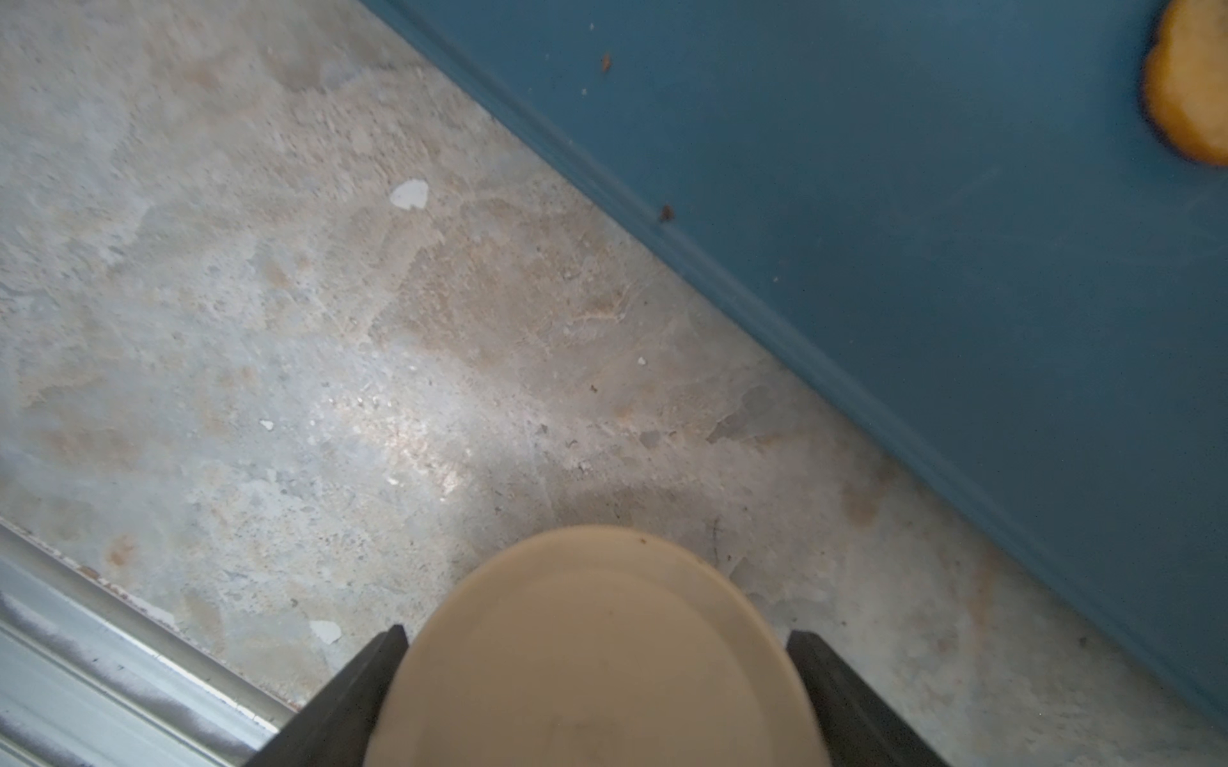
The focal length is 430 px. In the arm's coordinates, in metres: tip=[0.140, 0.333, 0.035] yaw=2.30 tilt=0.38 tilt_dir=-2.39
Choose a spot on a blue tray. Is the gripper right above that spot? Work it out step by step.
Blue tray: pixel (944, 219)
Spot straight below the gripper: (598, 597)
Gap right in the picture ≈ 0.082 m
Gap up in the picture ≈ 0.092 m
Picture right, in the arm's axes = (cos(yaw), sin(yaw)) = (cos(2.30), sin(2.30)) = (-0.666, 0.746)
Picture up, in the arm's axes = (-sin(yaw), cos(yaw)) = (-0.746, -0.666)
Move = gap right × picture right + gap up × picture up = 0.082 × (-0.666, 0.746) + 0.092 × (-0.746, -0.666) = (-0.123, 0.000) m
Target = tip + move = (0.140, 0.333) + (-0.123, 0.000) = (0.017, 0.333) m
Distance to move = √((-0.123)² + 0.000²) = 0.123 m
Lined up (within 0.02 m)? 0.123 ≥ 0.02, so no
